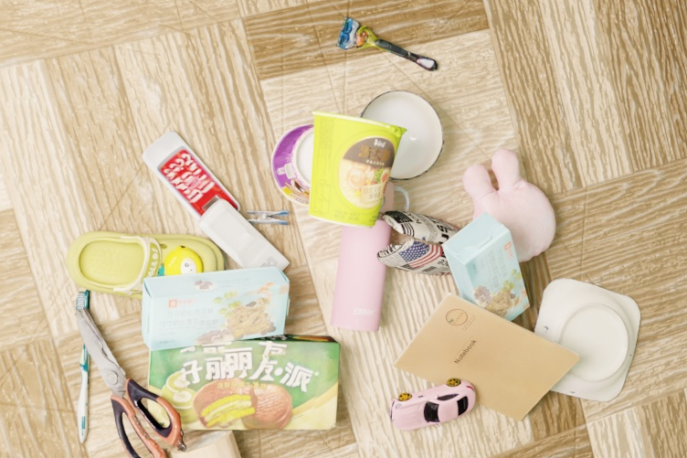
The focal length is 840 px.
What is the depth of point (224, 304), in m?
0.995
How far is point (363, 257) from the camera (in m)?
1.071
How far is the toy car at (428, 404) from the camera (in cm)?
113.6
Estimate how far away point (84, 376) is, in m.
1.034
